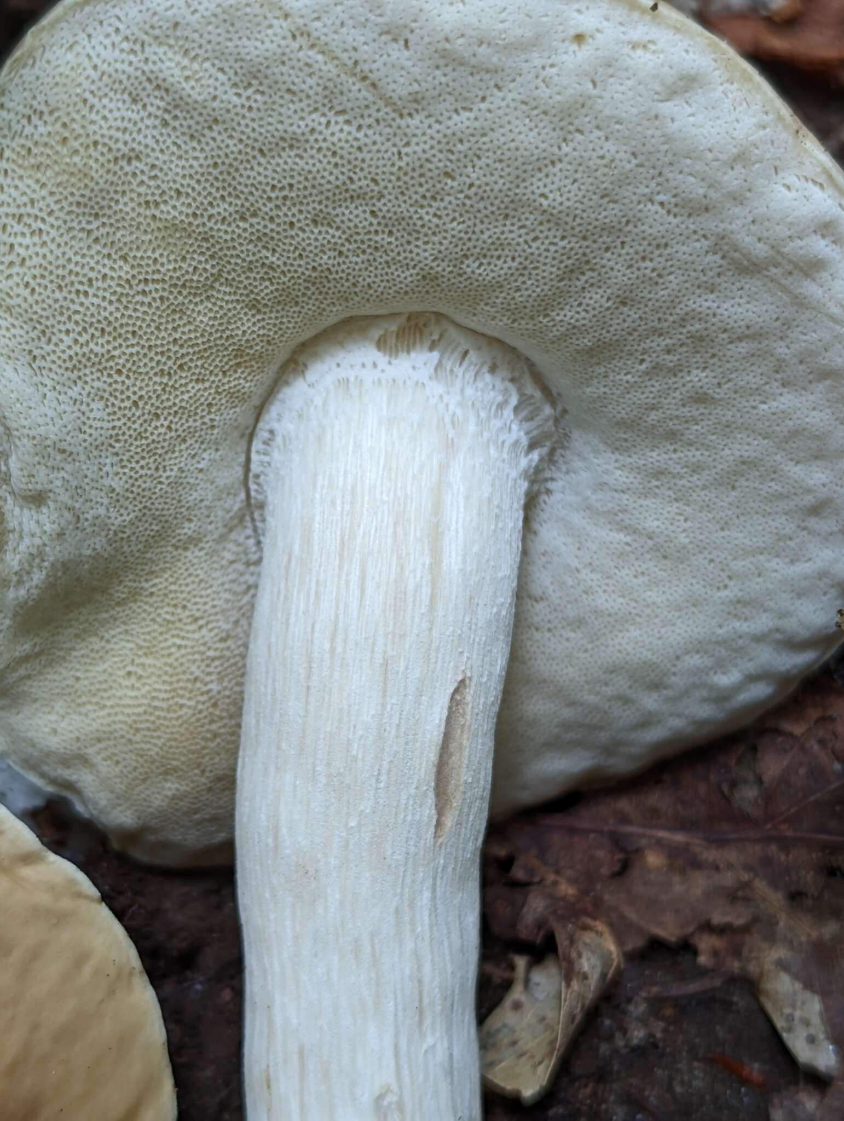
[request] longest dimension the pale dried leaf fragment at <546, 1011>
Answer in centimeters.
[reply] Probably 2 cm.
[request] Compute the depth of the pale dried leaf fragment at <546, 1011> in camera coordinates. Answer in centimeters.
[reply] Its depth is about 13 cm.
